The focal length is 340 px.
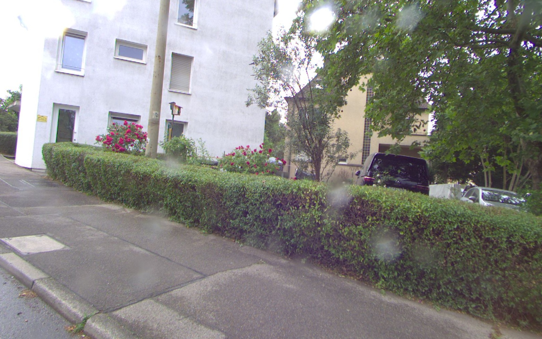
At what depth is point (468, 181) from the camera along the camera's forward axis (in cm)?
2291

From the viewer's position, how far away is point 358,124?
86.1 ft

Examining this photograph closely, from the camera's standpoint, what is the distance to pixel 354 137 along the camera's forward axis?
2627cm

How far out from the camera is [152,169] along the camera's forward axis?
6677mm

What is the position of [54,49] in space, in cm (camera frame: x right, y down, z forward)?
(-792, -424, 1232)

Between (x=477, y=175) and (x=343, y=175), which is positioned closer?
(x=477, y=175)

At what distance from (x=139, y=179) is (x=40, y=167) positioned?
7.90 m

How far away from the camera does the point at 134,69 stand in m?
13.4

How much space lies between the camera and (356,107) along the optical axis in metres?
26.3

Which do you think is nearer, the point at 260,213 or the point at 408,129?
the point at 260,213

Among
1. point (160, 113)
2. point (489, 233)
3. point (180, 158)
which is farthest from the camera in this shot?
point (180, 158)

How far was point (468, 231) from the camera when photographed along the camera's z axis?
3.34 metres

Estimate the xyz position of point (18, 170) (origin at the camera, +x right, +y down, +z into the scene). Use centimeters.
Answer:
(-904, 3, 1212)

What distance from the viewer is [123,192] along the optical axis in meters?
7.38

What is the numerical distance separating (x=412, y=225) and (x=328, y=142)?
11.4 feet

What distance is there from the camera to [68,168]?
9.05 m

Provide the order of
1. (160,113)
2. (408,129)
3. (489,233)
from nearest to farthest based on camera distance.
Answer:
(489,233) < (408,129) < (160,113)

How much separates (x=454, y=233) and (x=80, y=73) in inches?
544

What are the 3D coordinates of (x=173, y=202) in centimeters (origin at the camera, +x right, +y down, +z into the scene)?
(-179, 58, 621)

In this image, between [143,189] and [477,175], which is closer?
[143,189]

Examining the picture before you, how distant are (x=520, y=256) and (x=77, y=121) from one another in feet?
45.7

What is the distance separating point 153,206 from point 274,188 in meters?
3.17

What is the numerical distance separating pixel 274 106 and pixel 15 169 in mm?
10625
